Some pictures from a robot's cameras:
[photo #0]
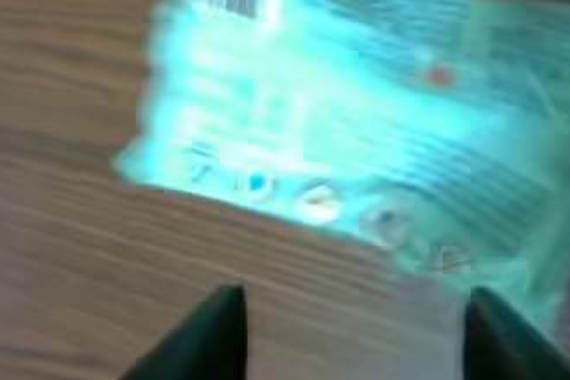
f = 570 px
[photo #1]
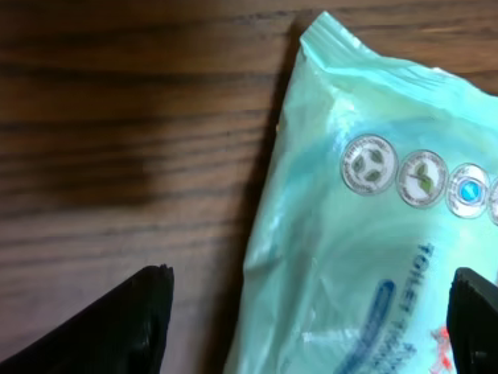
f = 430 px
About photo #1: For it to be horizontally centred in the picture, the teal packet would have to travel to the left.
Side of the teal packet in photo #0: right.
